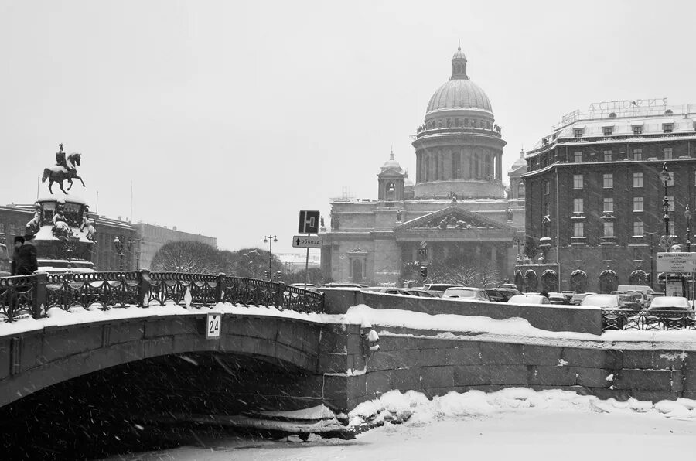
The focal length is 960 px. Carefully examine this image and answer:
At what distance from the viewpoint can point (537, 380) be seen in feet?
95.0

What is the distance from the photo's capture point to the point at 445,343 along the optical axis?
92.6 feet

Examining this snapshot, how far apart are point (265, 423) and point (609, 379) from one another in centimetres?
1075

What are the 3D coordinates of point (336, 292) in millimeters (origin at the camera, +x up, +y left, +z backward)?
(-1652, 318, -25578)

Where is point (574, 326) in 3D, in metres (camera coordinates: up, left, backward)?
(-2.93, -6.89, -29.38)

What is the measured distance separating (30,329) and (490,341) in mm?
16551

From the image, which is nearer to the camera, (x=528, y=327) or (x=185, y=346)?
(x=185, y=346)

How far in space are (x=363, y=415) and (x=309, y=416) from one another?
1419mm

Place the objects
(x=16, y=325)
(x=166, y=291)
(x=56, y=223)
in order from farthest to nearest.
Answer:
(x=56, y=223) → (x=166, y=291) → (x=16, y=325)

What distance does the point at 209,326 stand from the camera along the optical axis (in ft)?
67.2

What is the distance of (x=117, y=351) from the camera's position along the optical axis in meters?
18.1

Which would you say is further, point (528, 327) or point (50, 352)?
point (528, 327)

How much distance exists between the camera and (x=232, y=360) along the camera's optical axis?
2469 centimetres

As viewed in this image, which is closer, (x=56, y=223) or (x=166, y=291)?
(x=166, y=291)

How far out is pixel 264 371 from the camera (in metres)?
25.5

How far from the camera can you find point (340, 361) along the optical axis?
24656mm

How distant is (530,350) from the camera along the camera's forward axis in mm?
29062

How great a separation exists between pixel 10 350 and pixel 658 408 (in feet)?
62.7

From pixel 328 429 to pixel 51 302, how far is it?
9.78 m

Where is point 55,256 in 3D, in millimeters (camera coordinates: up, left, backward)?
(-838, 9472, -31188)

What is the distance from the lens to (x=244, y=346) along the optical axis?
872 inches

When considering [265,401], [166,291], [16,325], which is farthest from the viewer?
[265,401]

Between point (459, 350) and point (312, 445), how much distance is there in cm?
676
